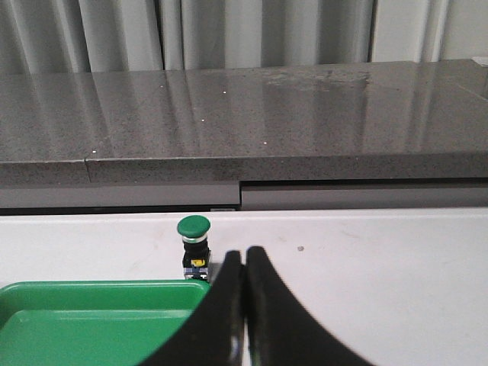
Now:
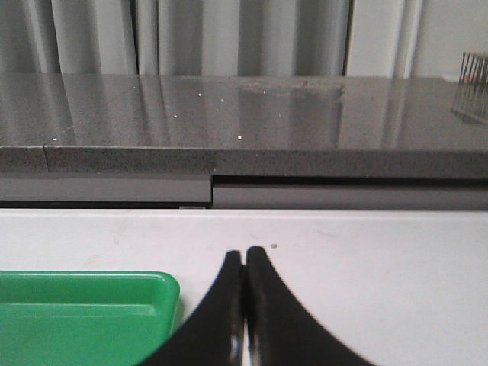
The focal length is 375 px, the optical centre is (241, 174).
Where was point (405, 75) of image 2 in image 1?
[433, 58]
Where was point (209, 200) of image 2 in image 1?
[238, 202]
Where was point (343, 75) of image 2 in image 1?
[368, 59]
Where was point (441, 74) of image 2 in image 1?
[471, 56]
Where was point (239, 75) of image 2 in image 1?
[262, 65]
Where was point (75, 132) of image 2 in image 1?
[111, 142]
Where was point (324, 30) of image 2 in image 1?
[348, 15]
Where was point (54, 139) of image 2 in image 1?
[94, 152]
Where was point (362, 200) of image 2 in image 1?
[386, 199]
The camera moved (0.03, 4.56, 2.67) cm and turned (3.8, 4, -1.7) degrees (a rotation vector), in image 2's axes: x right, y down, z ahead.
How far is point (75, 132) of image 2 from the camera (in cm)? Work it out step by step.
Match in image 1: (111, 142)
Lens distortion: small
Corrected for the turn = (111, 142) rotated by (-3.8, -4, 1.7) degrees = (82, 162)
Parallax in y = 162 - 132 = 30 px
Pixels from centre = 162 - 174 = -12 px
Depth = (focal length · move down - pixels from centre · move ahead) / parallax = (375 · 4.56 - (-12) · 2.67) / 30 = (1710 - (-32.04)) / 30 = 1742.04 / 30 = 58.1 cm
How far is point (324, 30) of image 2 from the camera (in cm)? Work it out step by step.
Match in image 1: (348, 15)
Lens distortion: small
Corrected for the turn = (348, 15) rotated by (-3.8, -4, 1.7) degrees = (322, 49)
Parallax in y = 49 - 30 = 19 px
Pixels from centre = 49 - 174 = -125 px
Depth = (focal length · move down - pixels from centre · move ahead) / parallax = (375 · 4.56 - (-125) · 2.67) / 19 = (1710 - (-333.75)) / 19 = 2043.75 / 19 = 107.6 cm
